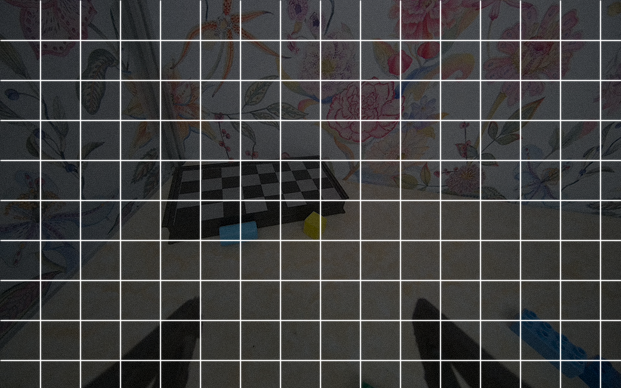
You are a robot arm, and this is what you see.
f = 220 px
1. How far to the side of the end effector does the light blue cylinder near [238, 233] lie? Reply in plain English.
Something like 4 inches left.
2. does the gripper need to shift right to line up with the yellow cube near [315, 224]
yes
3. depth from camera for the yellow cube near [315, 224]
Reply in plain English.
I'd say 14 inches.
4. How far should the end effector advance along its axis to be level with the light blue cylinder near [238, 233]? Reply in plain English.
Around 8 inches to go.
